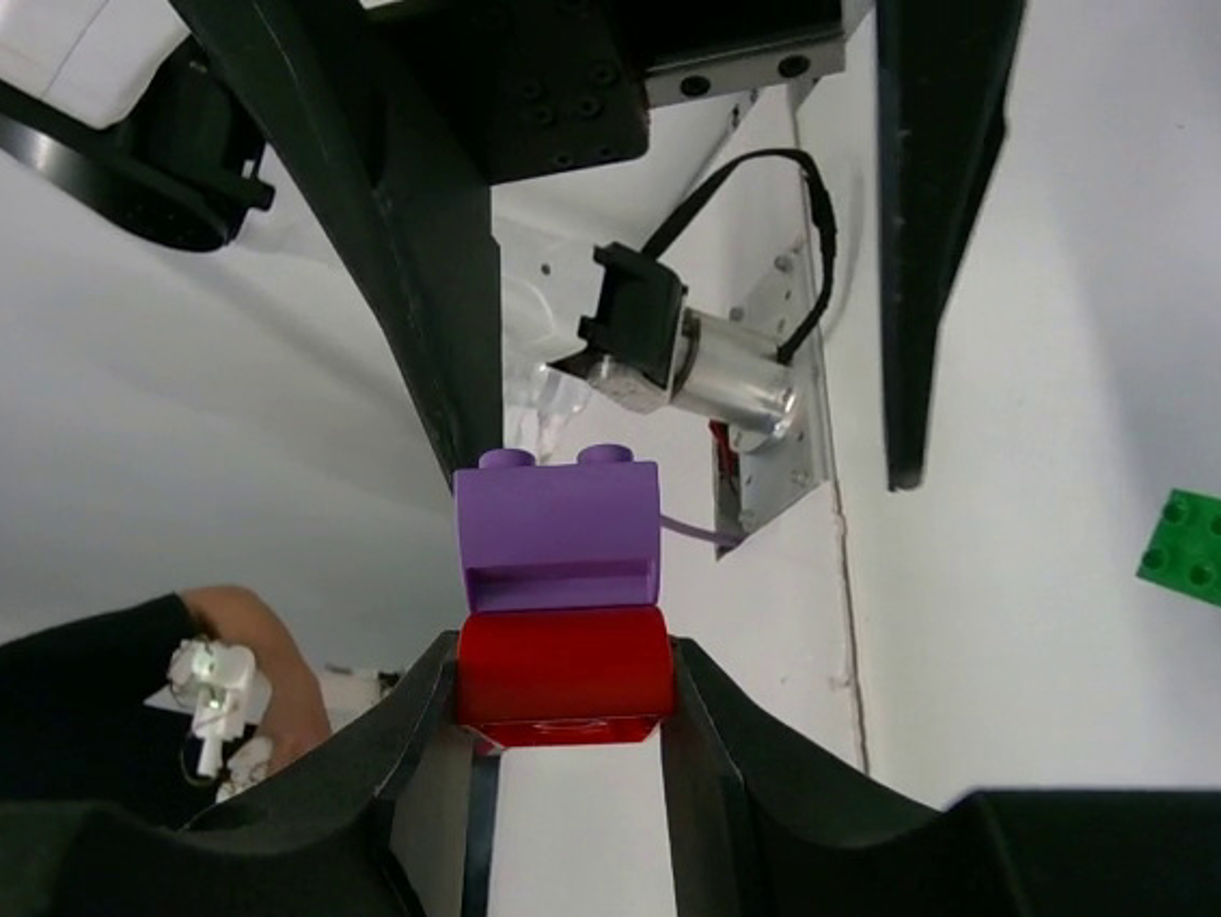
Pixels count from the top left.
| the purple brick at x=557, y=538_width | 3.1 centimeters |
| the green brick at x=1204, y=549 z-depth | 26.0 centimeters |
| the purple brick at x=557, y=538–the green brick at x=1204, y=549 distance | 23.5 centimeters |
